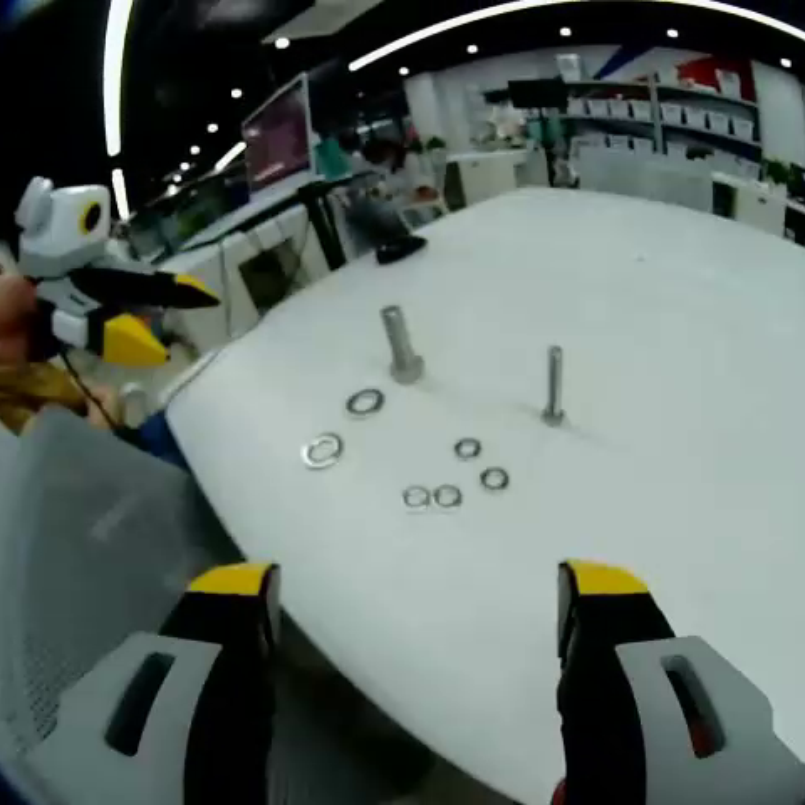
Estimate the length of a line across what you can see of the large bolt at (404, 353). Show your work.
True span ≈ 6.8 cm
Edge pixels: (397, 306), (409, 382)
Apparent span = √((409 - 397)² + (382 - 306)²) = 77 px
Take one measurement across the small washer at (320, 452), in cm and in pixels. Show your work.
True span ≈ 3.4 cm
Edge pixels: (303, 461), (341, 442)
Apparent span = √((341 - 303)² + (461 - 442)²) = 42 px
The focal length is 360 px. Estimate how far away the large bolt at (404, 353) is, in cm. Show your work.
Depth = focal length · true span / apparent span = 360 · 6.8 / 77 = 31.8 cm
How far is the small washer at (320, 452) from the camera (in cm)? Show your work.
Depth = focal length · true span / apparent span = 360 · 3.4 / 42 = 29.1 cm
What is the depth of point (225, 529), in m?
0.239
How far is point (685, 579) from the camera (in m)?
0.132
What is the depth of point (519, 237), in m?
0.560
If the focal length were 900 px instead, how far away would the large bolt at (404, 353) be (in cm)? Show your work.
Depth = focal length · true span / apparent span = 900 · 6.8 / 77 = 79.5 cm
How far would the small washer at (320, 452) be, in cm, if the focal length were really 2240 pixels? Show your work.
Depth = focal length · true span / apparent span = 2240 · 3.4 / 42 = 181.3 cm
